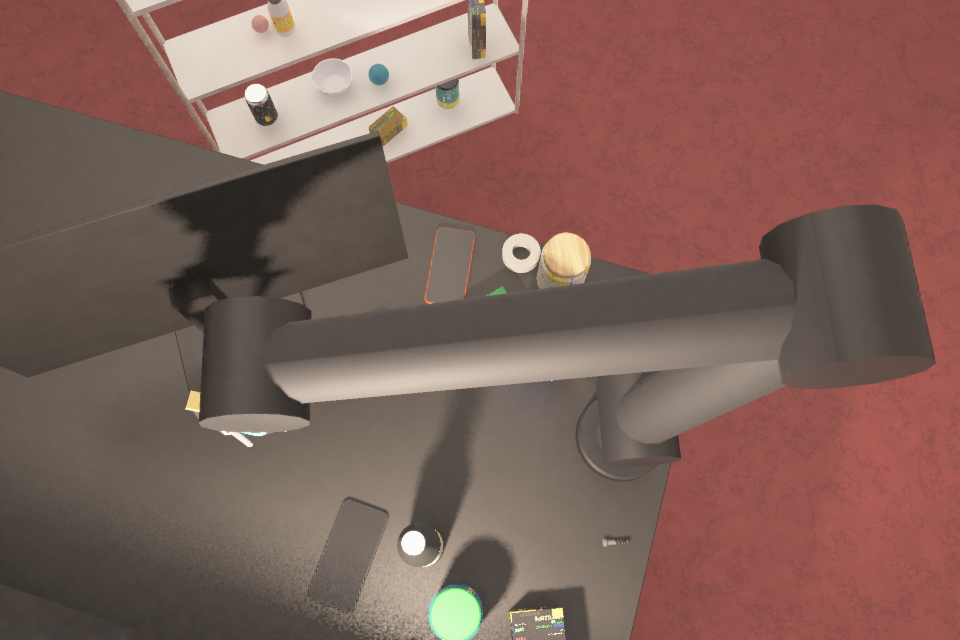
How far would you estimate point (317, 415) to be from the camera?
4.251ft

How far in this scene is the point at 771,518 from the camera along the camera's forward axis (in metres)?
2.15

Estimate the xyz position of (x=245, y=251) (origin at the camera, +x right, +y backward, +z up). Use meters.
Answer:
(-0.309, -1.037, 0.090)

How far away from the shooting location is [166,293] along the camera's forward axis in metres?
1.07

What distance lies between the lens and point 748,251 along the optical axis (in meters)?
2.38

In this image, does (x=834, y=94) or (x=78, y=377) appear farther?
(x=834, y=94)

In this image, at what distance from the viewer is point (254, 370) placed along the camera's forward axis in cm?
76.3

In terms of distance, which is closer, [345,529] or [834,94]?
[345,529]

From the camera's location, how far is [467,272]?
1361 millimetres

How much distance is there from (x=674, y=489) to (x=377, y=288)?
1202mm

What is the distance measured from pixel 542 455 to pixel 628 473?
14.0 centimetres

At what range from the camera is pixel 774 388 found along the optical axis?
2.447 feet

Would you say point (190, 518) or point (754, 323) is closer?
point (754, 323)

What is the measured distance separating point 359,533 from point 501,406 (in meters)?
0.30

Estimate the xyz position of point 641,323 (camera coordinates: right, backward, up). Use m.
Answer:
(0.132, -0.643, -0.003)

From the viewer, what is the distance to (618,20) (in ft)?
8.62

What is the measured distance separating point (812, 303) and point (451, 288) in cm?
81.7

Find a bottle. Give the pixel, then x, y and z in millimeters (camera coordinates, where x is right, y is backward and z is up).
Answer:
[420,545], at (-76, -1013, -290)
